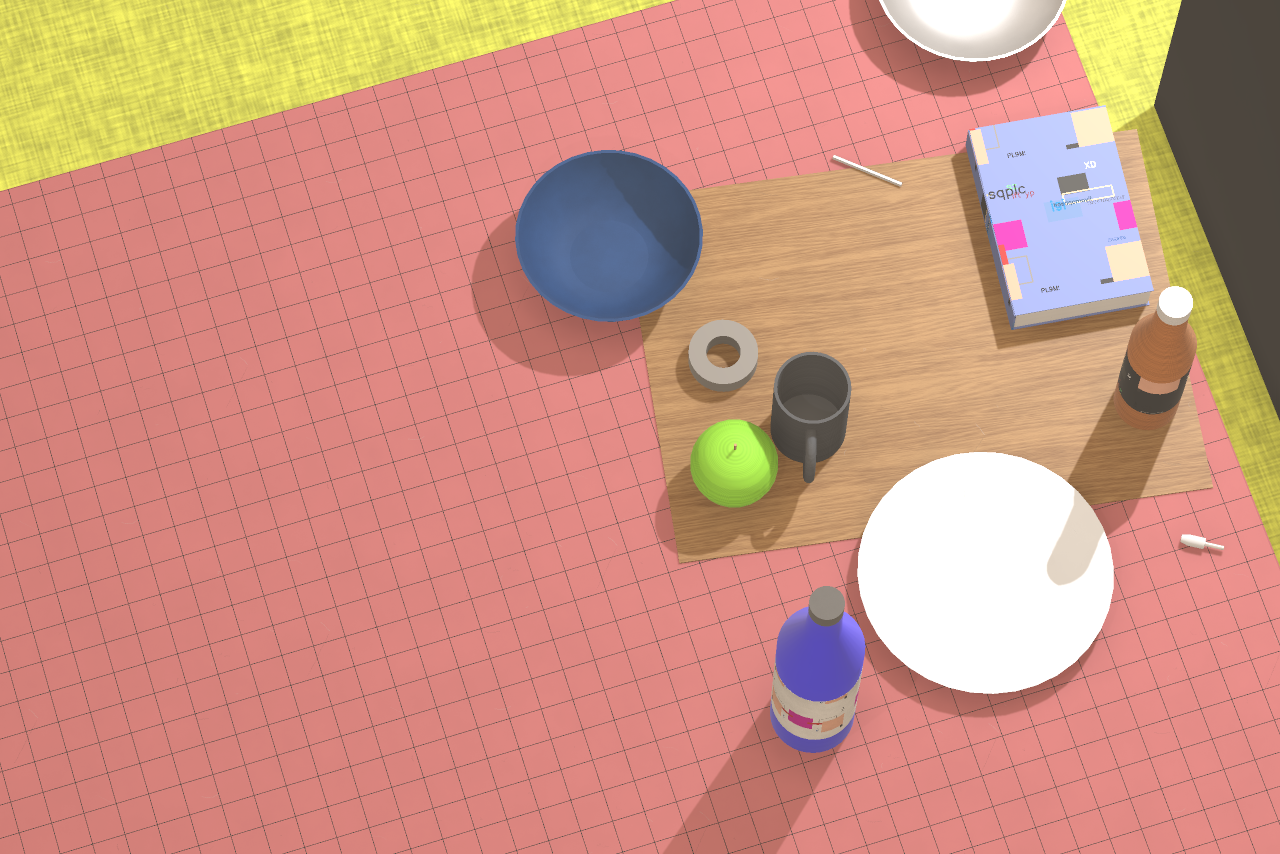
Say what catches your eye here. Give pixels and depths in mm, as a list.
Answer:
- mug [810,409]: 3979 mm

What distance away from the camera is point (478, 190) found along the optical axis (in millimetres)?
4065

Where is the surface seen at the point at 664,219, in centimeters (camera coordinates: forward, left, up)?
(403.4, -2.3, 19.4)

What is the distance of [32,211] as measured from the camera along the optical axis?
405.5 centimetres

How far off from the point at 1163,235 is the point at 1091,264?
0.735 meters

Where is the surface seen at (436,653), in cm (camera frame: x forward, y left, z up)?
(389.8, 18.4, -20.4)

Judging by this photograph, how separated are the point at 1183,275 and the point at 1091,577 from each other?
864 millimetres

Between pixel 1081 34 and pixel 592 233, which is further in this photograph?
pixel 1081 34

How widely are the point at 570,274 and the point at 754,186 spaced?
19.6 centimetres

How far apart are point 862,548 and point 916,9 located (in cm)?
55.5

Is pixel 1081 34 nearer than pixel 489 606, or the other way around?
pixel 489 606

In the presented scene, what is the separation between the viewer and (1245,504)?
3953 mm

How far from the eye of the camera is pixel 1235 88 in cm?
443.2

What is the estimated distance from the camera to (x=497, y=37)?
480.1 centimetres

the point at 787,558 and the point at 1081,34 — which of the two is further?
the point at 1081,34

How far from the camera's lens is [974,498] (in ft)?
12.942

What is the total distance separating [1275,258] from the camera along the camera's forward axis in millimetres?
4469

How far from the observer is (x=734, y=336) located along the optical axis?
398.9cm
